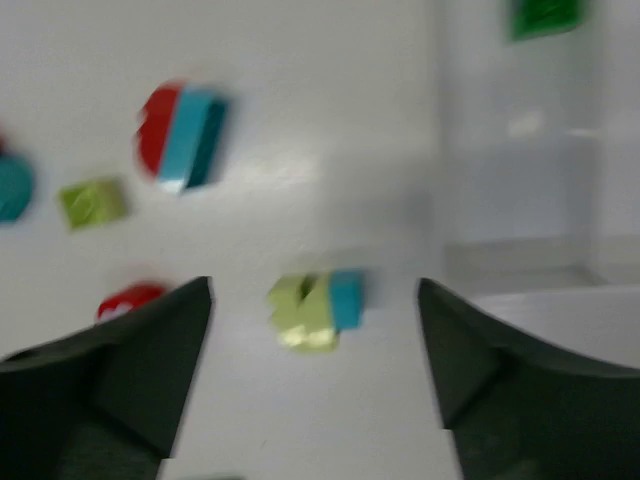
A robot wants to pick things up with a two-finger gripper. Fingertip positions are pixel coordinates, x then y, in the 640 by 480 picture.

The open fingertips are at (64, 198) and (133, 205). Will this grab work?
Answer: Yes

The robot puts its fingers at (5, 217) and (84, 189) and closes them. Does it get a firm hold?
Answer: No

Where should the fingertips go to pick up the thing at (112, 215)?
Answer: [[50, 176], [142, 237]]

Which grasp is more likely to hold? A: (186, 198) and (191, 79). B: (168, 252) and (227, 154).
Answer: A

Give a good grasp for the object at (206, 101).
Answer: [[140, 119], [228, 152]]

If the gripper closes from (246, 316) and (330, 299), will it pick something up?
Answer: No

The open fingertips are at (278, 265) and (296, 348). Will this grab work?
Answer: Yes

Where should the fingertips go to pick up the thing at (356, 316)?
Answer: [[259, 302], [381, 300]]

